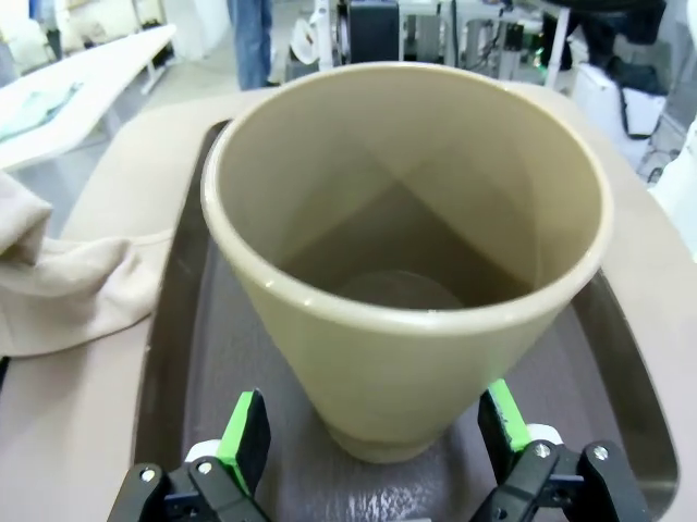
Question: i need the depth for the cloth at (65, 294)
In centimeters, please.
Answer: Roughly 23.7 cm.

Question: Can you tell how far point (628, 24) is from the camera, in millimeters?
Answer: Approximately 1476 mm.

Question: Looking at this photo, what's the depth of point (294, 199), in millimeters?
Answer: That's 115 mm.

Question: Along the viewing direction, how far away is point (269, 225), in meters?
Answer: Close to 0.108 m.

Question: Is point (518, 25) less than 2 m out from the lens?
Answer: yep

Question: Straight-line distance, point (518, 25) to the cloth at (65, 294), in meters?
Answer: My estimate is 1.901 m.

